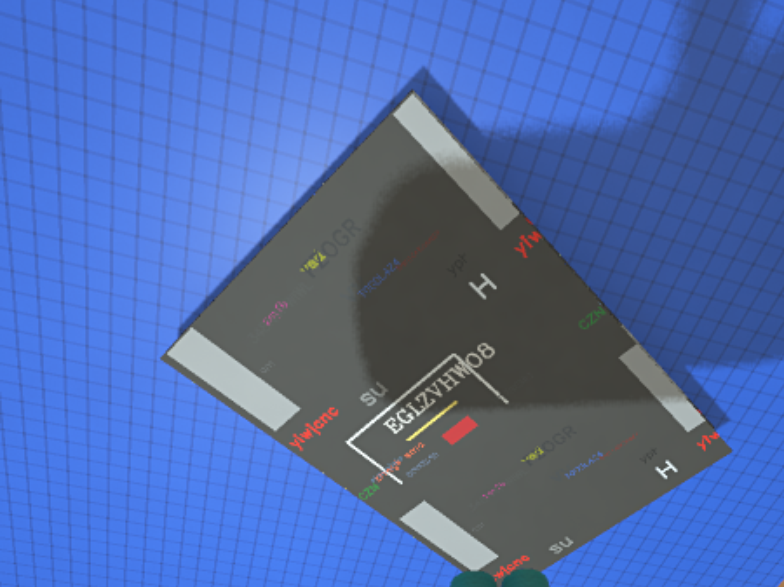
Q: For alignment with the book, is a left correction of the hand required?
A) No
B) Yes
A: B
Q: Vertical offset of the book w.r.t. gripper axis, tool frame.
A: up: 2 centimeters
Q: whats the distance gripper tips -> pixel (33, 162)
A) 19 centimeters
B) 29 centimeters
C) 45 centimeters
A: A
